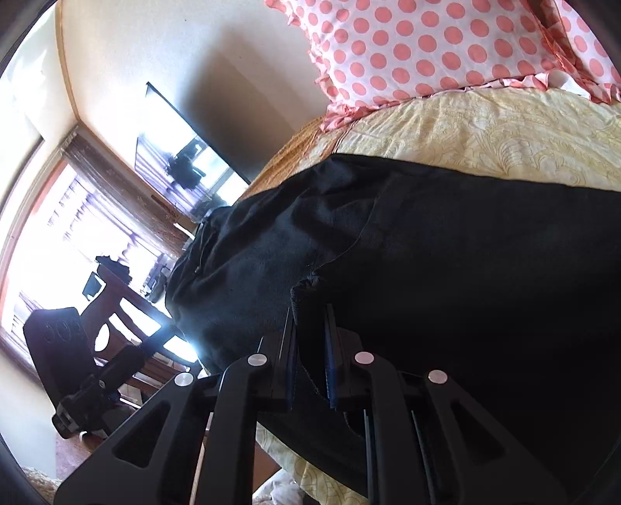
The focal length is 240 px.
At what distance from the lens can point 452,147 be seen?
0.636 ft

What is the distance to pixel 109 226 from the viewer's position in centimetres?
279.5

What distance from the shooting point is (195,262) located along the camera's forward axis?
0.358 metres

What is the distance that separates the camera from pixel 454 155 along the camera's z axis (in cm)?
18.7

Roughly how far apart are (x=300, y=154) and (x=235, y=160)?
1.570 feet

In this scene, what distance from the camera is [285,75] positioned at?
530mm

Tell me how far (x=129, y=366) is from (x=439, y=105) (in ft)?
1.416

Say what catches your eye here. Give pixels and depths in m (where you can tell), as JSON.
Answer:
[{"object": "pants", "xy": [446, 253], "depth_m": 0.124}, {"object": "dark wall panel", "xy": [186, 155]}, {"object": "wooden chair", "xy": [112, 293], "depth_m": 0.522}]

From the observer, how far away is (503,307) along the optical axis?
9.0 cm

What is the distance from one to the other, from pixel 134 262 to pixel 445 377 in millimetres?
4335

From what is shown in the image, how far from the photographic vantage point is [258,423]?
148 mm

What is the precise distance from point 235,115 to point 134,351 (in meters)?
0.870

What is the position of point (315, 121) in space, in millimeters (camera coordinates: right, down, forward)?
(14, -337, 550)

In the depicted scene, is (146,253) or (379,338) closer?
(379,338)

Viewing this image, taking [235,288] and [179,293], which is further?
[179,293]

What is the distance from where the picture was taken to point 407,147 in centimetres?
23.9

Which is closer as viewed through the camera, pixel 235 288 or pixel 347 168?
pixel 347 168

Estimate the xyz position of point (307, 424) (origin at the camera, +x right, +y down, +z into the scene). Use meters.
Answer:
(-0.001, 0.109, 0.124)
